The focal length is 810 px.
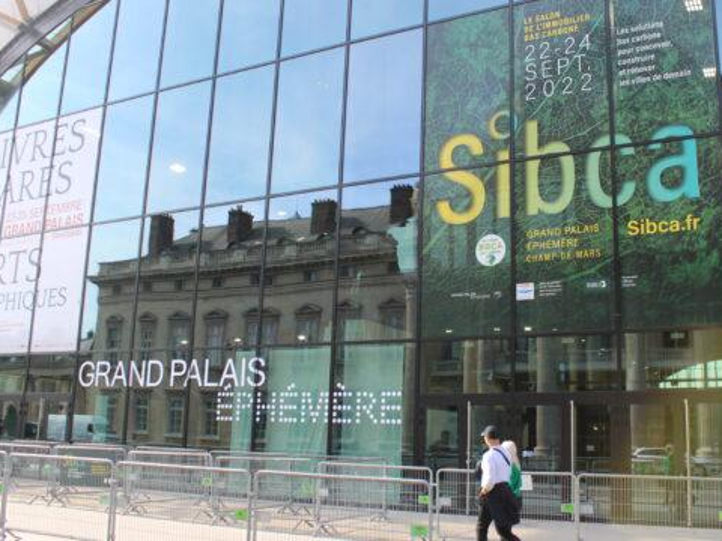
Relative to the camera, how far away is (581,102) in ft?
46.8

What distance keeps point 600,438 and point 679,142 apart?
5.05 meters

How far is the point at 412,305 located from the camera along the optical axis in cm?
1533

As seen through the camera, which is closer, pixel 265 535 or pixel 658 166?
pixel 265 535

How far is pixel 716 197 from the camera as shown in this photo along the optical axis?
12.8m

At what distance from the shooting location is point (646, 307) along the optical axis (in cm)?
1309

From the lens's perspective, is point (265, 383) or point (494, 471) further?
point (265, 383)

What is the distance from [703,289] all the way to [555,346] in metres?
2.57

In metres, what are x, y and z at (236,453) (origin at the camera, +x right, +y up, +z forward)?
(-2.45, -3.61, 16.26)

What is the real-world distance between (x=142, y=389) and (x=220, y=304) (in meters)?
2.76

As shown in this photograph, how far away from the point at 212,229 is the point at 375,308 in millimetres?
4891

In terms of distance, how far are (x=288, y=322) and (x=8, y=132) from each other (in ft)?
39.6

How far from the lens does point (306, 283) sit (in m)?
16.9

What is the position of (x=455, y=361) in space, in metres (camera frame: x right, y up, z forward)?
(1.70, -1.65, 14.66)

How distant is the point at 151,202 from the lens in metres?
19.9

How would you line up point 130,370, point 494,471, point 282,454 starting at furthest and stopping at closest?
point 130,370 > point 282,454 > point 494,471

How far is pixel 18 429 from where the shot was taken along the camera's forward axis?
21.2 meters

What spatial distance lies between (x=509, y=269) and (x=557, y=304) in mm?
1099

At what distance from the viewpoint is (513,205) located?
14600mm

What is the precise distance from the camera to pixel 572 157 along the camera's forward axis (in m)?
14.2

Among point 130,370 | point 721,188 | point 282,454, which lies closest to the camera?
point 721,188

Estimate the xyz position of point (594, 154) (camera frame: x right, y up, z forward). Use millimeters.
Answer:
(4073, 2031, 13997)

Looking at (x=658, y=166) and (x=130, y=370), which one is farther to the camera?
(x=130, y=370)
